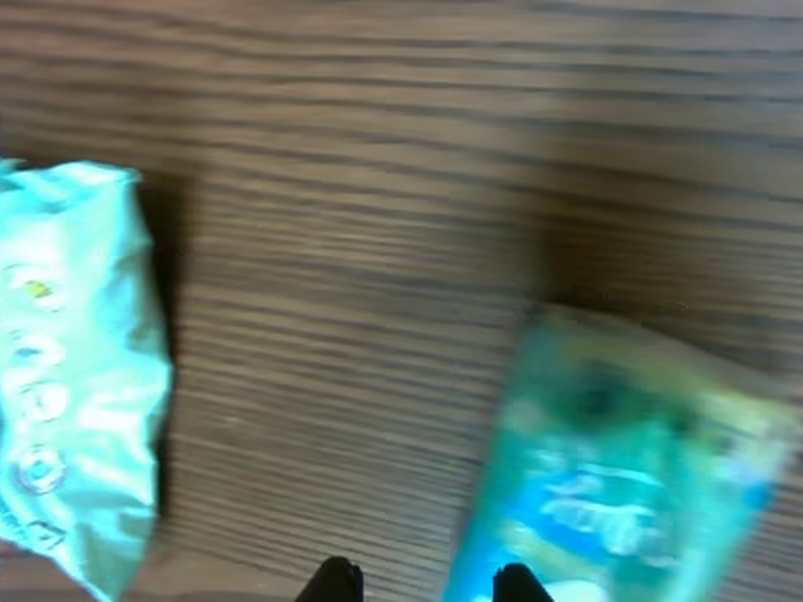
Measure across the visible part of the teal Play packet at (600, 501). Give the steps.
Physical size ≈ 4.8 cm
Opposite edges: (490, 463), (735, 549)
Size in the image = sqrt((735 - 490)^2 + (549 - 463)^2) = 260 px
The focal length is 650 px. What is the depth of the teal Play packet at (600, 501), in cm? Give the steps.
Distance from the camera = focal length * physical size / size in the image = 650 * 4.8 / 260 = 12.0 cm
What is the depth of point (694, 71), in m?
0.12
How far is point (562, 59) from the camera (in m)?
0.13
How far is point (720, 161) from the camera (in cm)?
12.6
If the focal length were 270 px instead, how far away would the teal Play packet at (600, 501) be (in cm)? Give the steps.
Distance from the camera = focal length * physical size / size in the image = 270 * 4.8 / 260 = 5.0 cm
